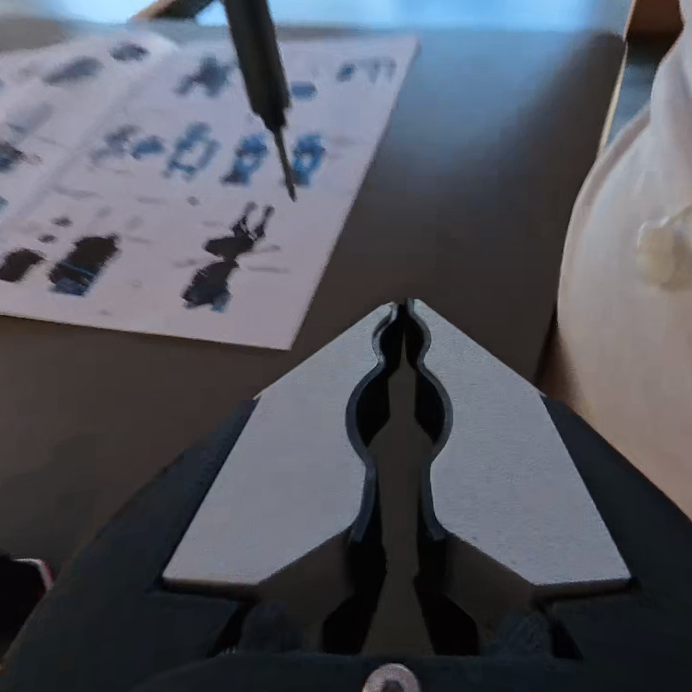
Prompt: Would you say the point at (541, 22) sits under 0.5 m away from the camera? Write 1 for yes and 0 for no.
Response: 0

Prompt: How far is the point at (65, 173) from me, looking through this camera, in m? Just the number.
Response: 0.353

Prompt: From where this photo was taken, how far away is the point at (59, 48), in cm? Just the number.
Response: 47.4

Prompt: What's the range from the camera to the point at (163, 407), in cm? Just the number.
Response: 22.3

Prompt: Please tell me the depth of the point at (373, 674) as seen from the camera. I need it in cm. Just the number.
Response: 5.2

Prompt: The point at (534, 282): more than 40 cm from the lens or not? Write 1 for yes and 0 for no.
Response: 0

